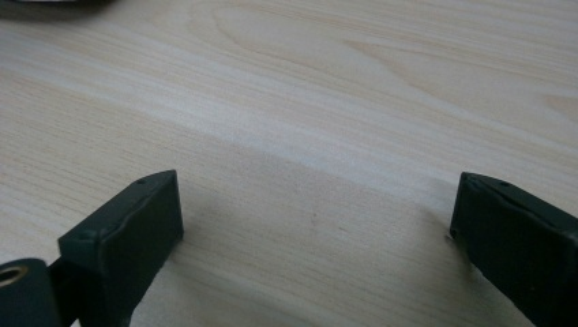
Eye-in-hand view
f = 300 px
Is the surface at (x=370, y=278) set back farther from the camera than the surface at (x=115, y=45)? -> no
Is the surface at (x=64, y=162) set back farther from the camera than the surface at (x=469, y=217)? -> yes
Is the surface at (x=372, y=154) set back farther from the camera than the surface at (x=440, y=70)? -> no
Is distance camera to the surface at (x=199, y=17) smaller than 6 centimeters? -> no
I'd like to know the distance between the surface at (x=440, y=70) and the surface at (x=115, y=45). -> ~15.5 centimeters
